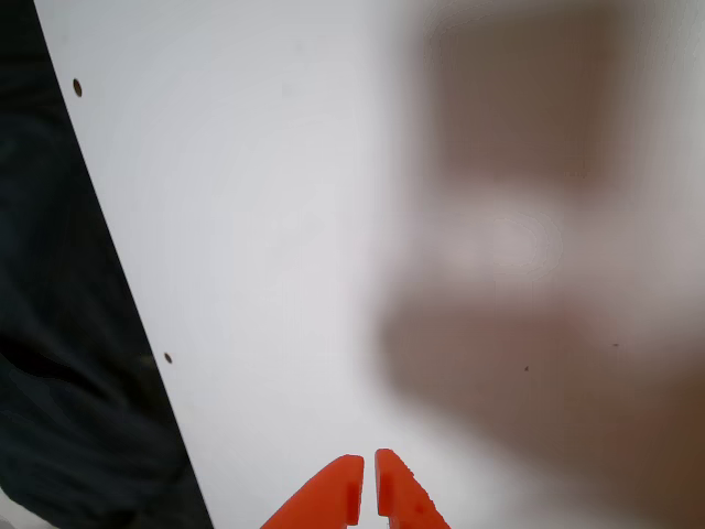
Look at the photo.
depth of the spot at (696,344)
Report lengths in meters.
0.087 meters
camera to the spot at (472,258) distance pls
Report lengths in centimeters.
10.8 centimeters
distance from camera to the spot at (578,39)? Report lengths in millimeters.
78 millimeters
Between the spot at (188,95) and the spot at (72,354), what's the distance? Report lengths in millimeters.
307 millimeters
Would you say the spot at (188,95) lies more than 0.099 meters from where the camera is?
yes
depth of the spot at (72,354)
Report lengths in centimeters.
34.1 centimeters
